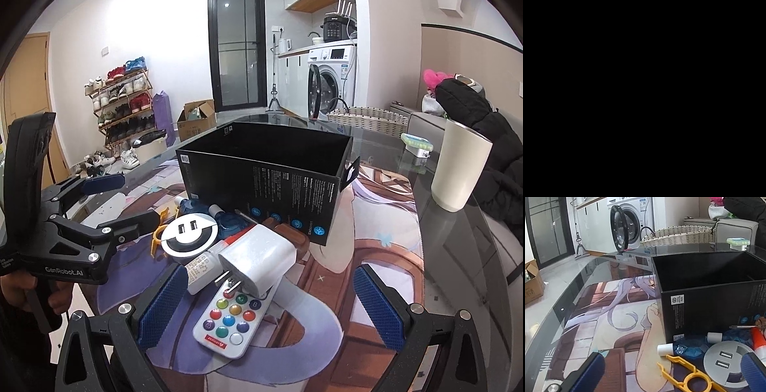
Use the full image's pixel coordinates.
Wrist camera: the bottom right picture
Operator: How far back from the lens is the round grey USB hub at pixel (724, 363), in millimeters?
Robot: It's about 131 mm away.
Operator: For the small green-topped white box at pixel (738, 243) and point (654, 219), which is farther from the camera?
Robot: Point (654, 219) is further away.
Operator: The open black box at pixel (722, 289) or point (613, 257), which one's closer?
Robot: Should be the open black box at pixel (722, 289).
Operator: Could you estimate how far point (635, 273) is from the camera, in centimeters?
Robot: Roughly 41.5 cm.
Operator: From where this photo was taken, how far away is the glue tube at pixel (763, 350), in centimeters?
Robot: I'd estimate 12.8 cm.
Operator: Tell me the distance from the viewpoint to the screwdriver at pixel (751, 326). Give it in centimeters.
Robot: The depth is 16.8 cm.
